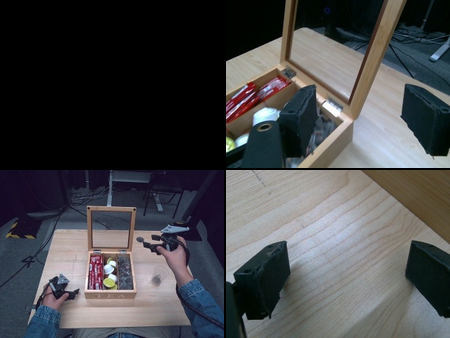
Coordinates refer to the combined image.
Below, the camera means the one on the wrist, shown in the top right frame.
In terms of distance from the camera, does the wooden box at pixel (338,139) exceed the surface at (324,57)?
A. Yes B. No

B

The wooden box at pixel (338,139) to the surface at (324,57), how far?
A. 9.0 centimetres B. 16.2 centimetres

B

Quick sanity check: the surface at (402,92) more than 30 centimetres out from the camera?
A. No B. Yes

B

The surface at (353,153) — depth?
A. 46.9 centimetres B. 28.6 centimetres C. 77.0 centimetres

B

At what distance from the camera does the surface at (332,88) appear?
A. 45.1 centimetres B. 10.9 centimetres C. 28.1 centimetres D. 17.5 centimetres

C

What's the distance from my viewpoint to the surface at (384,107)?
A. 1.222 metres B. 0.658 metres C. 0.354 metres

C

